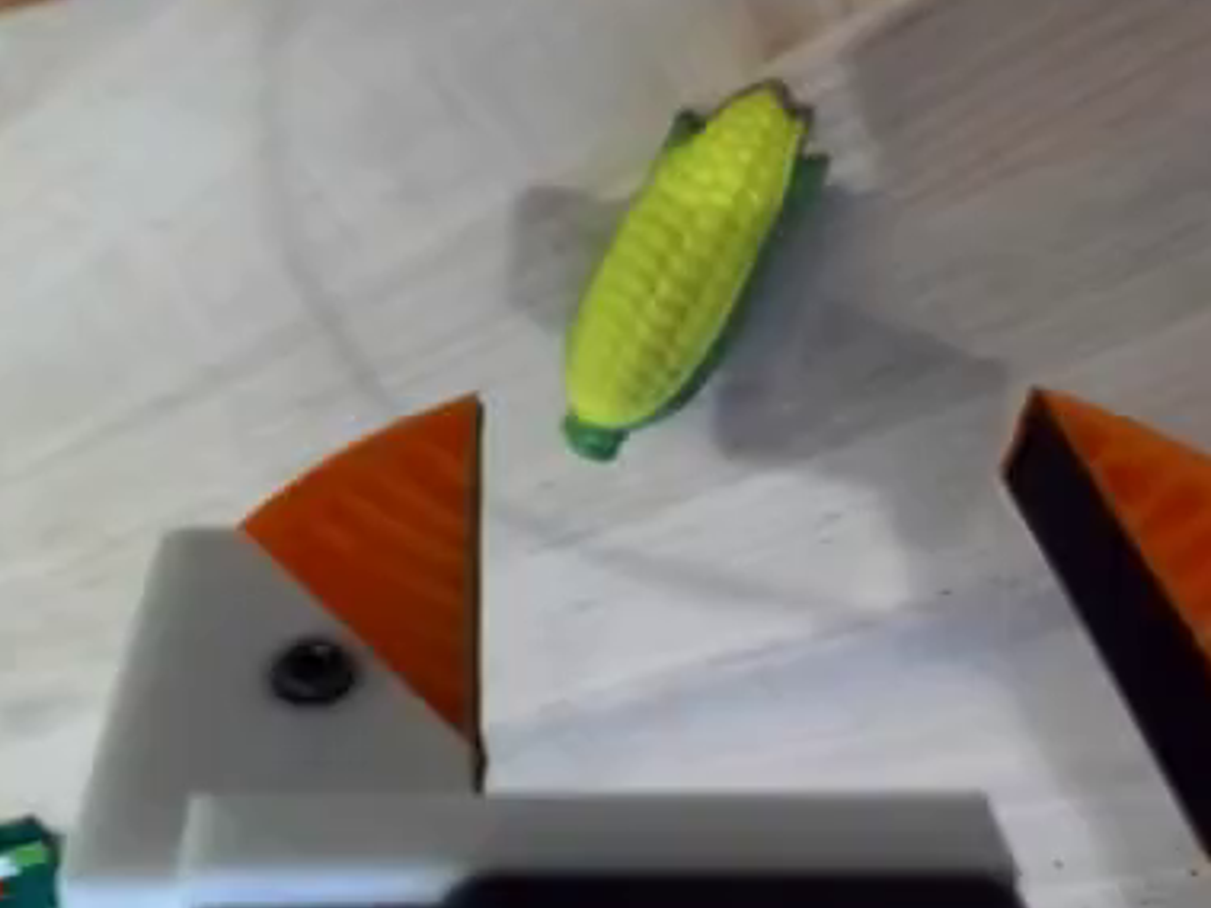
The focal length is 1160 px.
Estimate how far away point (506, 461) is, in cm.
32.2
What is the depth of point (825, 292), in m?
0.272
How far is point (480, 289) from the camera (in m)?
0.305
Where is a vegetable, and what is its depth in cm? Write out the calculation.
Location: (685, 266)
Endpoints: (575, 449), (786, 87)
Size in pixels = √((786 − 575)² + (449 − 87)²) = 419 px
Physical size ≈ 9.5 cm
Depth = focal length × physical size / size in pixels = 1160 × 9.5 / 419 = 26.3 cm
